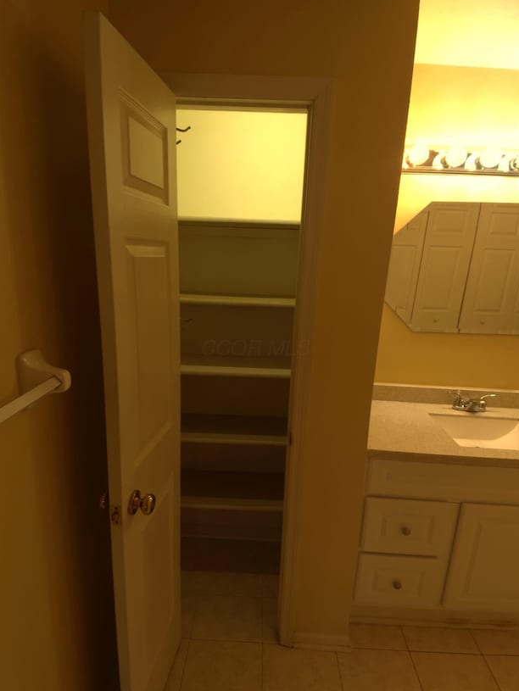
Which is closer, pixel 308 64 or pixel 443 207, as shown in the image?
pixel 308 64

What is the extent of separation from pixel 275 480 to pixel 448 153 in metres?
1.81

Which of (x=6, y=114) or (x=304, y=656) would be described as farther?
(x=304, y=656)

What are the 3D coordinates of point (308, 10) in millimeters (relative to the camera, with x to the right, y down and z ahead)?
(133, -912, 1035)

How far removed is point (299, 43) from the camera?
105 centimetres

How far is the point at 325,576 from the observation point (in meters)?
1.49

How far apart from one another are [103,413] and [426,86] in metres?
1.81

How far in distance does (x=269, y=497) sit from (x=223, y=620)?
0.56 metres

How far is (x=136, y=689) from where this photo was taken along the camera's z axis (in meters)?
1.04

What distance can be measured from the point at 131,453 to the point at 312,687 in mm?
1230

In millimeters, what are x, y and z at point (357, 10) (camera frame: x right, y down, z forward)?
(266, -909, 1033)

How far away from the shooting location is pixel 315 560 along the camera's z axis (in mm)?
1473

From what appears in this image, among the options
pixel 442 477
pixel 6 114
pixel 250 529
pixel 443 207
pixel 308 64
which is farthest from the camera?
pixel 250 529

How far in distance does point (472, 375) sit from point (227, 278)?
1356mm

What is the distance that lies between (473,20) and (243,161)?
1.12 meters

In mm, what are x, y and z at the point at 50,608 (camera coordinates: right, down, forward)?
(-497, 625, 888)

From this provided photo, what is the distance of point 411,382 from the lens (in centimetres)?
192

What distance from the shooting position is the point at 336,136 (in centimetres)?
110

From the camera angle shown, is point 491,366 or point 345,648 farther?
point 491,366

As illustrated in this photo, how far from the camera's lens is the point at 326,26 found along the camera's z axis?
1042 mm

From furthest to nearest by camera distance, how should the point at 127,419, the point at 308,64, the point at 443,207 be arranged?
the point at 443,207
the point at 308,64
the point at 127,419

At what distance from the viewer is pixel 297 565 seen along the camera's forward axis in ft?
4.75

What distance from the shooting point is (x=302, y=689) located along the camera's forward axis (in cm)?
139
